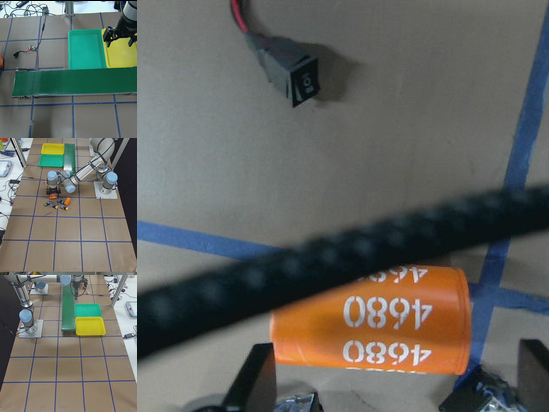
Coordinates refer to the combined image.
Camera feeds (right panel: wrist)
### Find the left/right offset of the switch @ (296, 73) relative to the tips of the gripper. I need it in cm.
Best guess: 4.0 cm left.

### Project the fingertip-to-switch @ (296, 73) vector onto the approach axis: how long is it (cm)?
Approximately 1.9 cm.

